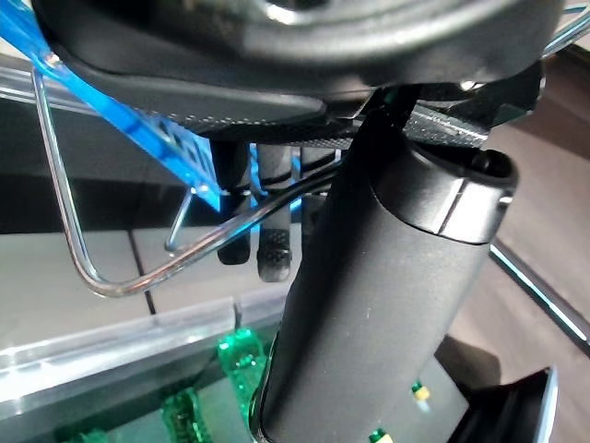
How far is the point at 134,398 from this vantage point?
40.0 centimetres

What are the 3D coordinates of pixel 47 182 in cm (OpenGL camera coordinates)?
(-43.7, 6.5, -51.0)

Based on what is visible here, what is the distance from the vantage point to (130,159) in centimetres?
56.5

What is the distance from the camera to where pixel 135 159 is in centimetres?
56.9

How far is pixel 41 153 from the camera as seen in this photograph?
478mm

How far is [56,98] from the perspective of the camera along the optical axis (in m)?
0.439

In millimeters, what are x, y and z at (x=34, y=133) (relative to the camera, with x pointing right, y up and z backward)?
(-410, 133, -453)

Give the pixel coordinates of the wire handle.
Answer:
(109, 289)

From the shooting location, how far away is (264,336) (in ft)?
1.446

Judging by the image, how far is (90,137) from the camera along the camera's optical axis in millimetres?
500

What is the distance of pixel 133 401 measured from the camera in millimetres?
405

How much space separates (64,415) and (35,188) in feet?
1.247
